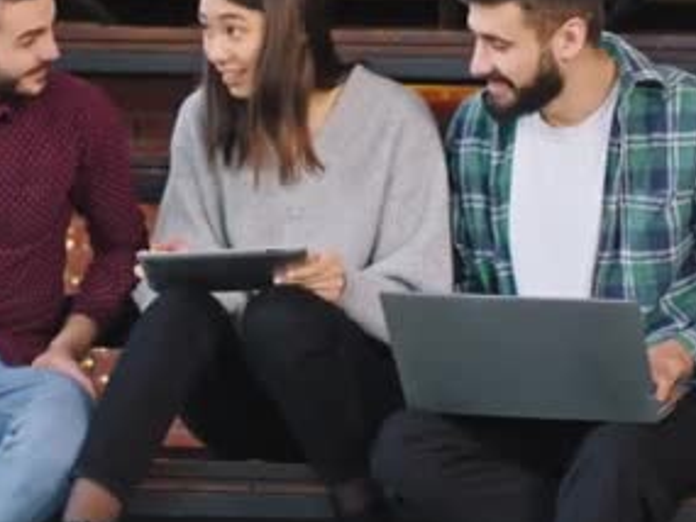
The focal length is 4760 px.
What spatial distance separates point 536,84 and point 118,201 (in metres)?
0.70

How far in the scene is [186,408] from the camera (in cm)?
578

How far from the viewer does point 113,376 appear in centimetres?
545

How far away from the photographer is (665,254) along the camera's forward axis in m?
5.65

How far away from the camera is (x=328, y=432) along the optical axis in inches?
216

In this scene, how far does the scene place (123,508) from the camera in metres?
5.43

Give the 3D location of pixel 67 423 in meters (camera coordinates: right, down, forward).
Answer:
(-0.33, 0.19, 5.56)

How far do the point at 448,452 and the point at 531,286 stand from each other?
473 millimetres

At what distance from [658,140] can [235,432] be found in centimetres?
65

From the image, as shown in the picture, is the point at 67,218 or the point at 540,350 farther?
the point at 67,218

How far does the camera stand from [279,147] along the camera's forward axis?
5860mm

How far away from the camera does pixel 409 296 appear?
519cm

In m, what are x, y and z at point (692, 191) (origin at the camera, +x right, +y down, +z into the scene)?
(0.41, -0.08, 5.66)

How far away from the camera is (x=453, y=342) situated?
522 cm

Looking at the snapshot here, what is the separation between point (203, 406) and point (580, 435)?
540 millimetres

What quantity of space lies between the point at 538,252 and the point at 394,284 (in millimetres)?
179

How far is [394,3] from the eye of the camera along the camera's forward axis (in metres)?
9.75

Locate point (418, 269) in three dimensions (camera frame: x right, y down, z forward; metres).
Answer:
(0.08, 0.01, 5.71)

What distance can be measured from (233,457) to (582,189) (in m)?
0.57
